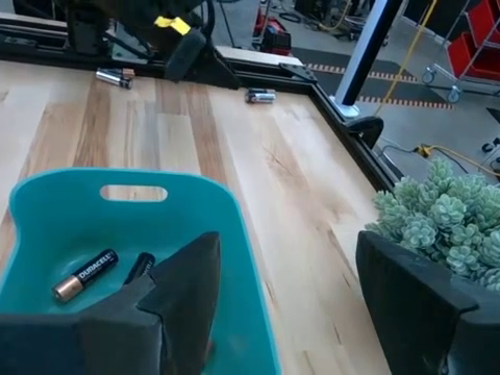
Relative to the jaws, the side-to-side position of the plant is 4.5 inches right.
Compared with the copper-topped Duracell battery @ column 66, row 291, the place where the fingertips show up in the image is higher.
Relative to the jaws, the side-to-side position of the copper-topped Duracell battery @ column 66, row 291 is 5.6 inches left.
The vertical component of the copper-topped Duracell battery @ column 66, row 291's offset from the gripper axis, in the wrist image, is 3.6 inches down.
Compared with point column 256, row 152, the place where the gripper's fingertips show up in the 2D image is lower.
